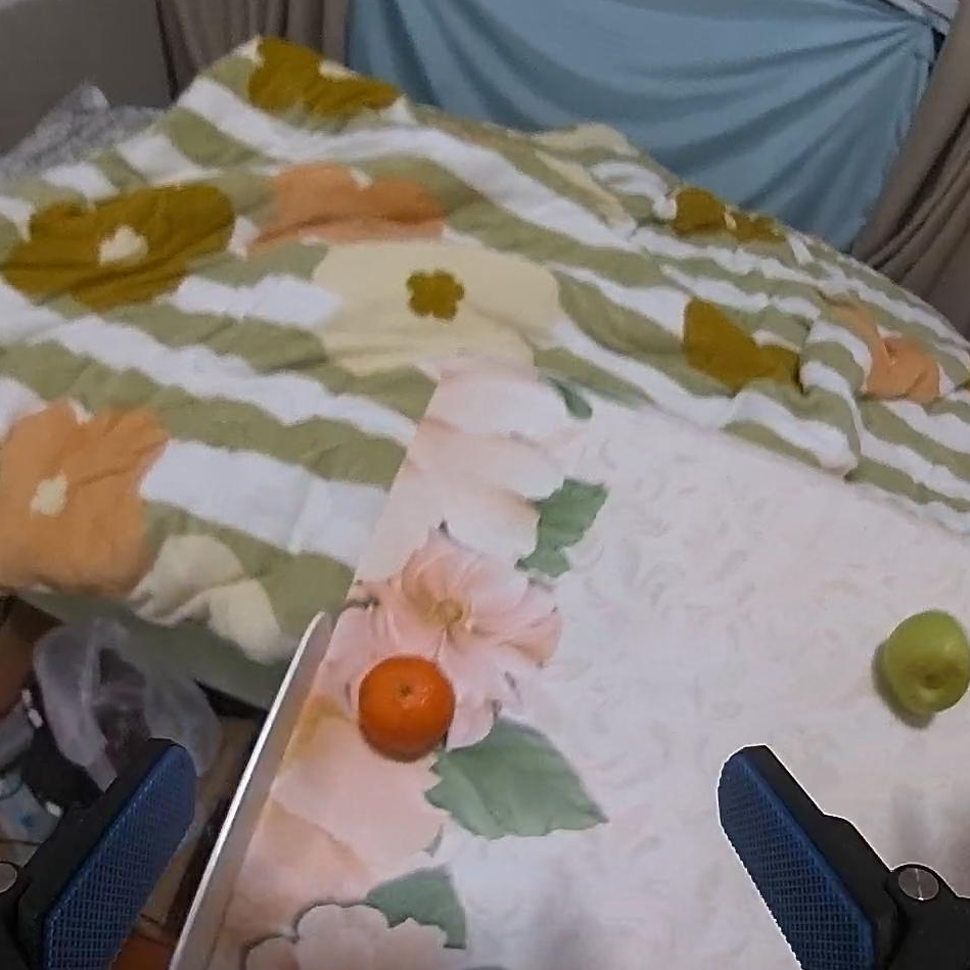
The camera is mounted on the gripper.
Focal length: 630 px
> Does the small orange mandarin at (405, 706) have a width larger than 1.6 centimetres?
Yes
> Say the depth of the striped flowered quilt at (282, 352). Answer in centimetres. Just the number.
62.3
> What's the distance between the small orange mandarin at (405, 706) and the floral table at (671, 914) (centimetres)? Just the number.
13.5
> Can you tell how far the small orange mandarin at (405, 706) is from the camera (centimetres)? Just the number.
21.8
